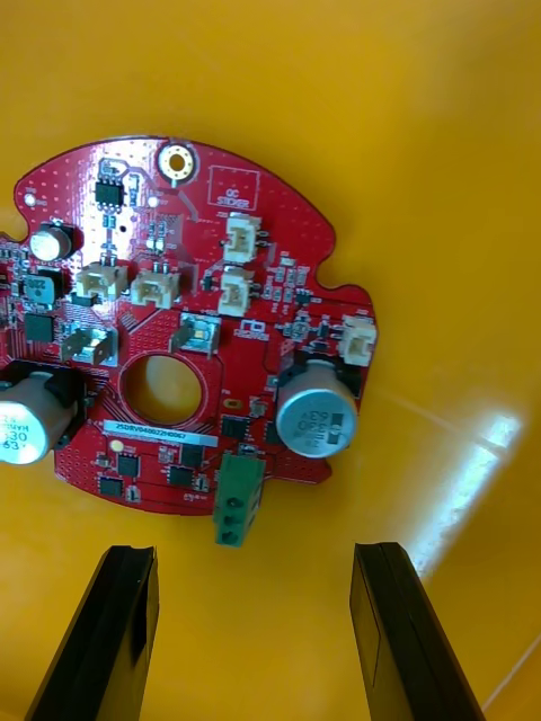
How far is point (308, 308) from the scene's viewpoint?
0.307 feet

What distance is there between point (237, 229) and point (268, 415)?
0.044 metres

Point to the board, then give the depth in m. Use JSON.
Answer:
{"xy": [182, 338], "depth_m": 0.096}

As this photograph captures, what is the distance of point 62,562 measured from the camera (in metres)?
0.127

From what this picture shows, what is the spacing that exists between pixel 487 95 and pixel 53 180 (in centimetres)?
9.3

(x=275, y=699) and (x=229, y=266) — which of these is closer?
(x=229, y=266)

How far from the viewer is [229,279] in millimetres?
85

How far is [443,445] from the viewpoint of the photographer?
11.4cm

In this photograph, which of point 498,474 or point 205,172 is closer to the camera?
point 205,172

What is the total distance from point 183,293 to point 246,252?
0.059ft

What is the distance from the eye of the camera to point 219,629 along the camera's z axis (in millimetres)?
130

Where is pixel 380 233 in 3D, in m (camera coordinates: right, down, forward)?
(0.028, -0.027, 0.102)

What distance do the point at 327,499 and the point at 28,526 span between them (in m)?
0.084

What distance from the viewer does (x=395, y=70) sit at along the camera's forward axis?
9.4 cm

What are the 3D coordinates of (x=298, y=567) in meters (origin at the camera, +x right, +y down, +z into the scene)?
(0.011, 0.061, 0.124)

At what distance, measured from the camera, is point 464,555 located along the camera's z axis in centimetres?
12.1

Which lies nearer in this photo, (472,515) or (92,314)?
(92,314)

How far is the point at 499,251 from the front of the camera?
0.102 metres
